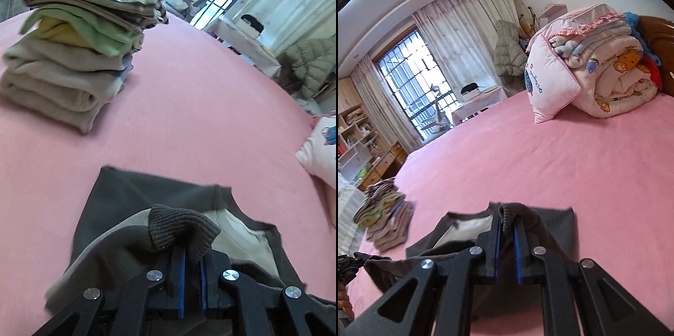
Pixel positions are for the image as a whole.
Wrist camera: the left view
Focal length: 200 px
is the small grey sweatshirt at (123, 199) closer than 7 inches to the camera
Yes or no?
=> no
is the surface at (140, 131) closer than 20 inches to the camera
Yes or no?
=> yes
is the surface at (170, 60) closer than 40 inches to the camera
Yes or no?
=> yes
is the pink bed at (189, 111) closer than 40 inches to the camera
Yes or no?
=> yes
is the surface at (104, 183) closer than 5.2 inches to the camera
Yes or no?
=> no
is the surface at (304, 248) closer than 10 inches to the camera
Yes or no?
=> no
